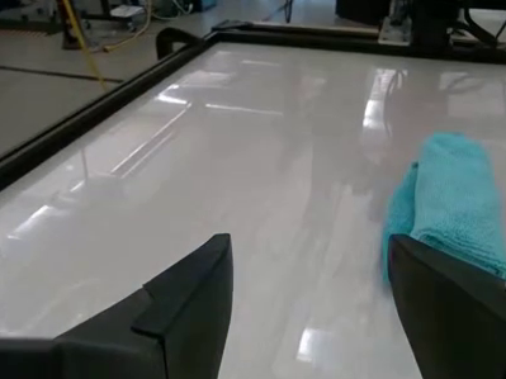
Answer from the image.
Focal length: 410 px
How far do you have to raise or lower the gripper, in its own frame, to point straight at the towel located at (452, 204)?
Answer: Down 45 millimeters
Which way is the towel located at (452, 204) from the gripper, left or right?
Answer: Right
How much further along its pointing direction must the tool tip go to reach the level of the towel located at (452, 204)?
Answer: 149 millimeters
